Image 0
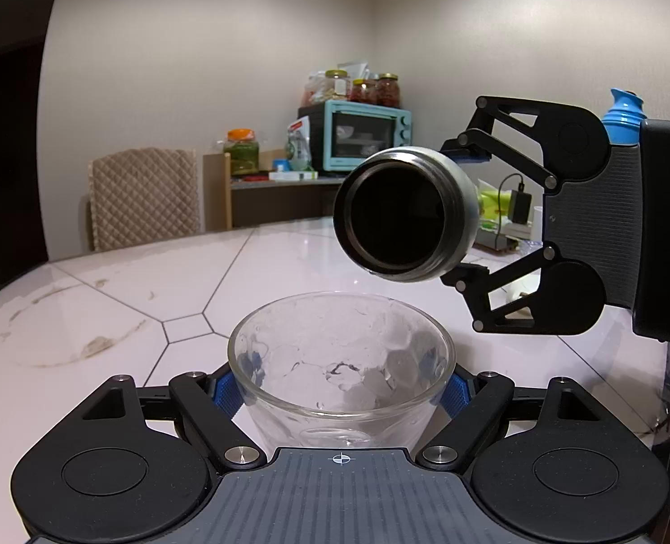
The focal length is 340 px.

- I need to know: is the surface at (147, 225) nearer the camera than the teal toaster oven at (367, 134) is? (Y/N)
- Y
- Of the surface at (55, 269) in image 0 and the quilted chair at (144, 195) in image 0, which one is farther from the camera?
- the quilted chair at (144, 195) in image 0
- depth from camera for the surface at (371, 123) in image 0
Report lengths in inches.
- about 51.6in
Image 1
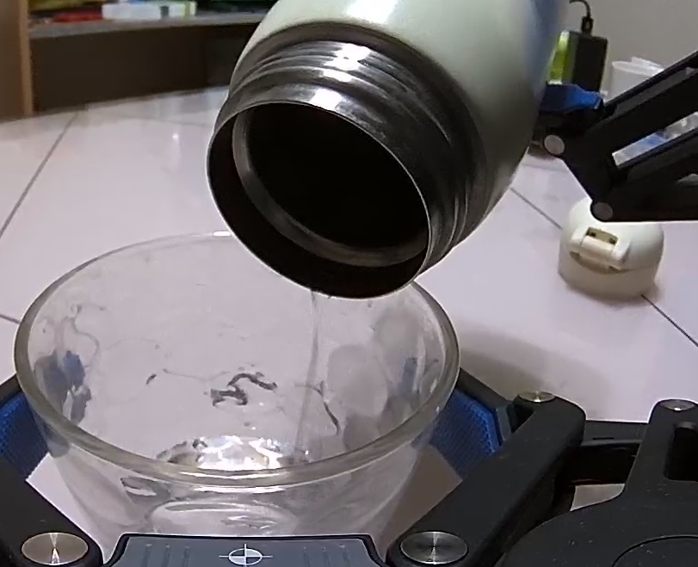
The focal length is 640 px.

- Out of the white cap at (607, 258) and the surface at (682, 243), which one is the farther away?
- the surface at (682, 243)
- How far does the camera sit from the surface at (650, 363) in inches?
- about 11.0in
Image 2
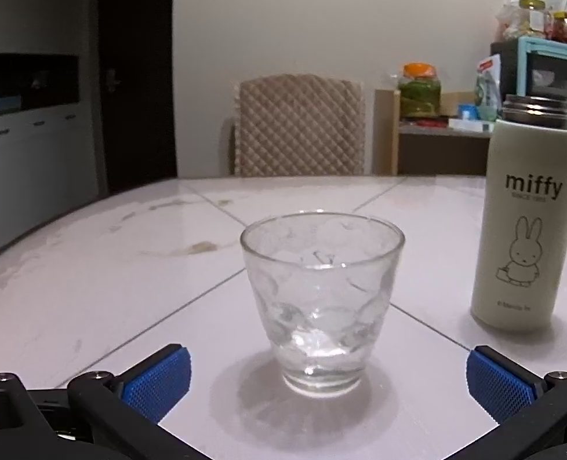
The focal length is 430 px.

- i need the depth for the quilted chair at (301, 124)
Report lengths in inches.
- about 53.8in
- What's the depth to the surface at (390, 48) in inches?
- about 55.1in
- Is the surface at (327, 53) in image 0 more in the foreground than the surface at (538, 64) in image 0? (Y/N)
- N
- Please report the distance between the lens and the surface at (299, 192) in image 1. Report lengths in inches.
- about 4.8in
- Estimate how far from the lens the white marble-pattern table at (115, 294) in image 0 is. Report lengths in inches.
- about 13.9in
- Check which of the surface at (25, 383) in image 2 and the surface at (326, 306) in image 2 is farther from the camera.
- the surface at (25, 383) in image 2
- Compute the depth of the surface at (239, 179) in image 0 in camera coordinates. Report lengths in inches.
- about 43.4in
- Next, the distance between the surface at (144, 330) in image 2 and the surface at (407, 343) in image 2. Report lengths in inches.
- about 7.4in
